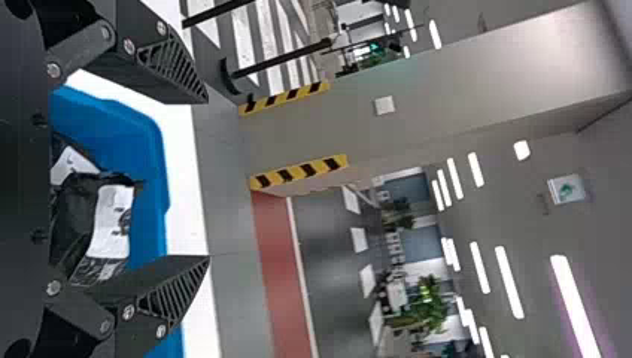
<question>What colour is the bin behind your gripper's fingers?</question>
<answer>blue</answer>
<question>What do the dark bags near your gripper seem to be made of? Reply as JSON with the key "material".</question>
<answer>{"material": "plastic"}</answer>
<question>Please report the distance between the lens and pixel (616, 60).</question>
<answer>The depth is 2.04m.</answer>
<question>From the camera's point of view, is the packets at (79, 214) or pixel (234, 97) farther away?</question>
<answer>The farther one is pixel (234, 97).</answer>
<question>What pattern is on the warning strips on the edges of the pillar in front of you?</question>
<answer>diagonal stripes</answer>
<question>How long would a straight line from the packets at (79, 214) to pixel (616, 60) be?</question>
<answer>It's about 2.84m.</answer>
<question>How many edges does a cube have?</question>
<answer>twelve</answer>
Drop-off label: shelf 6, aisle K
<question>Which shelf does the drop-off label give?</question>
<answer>The label gives shelf 6.</answer>
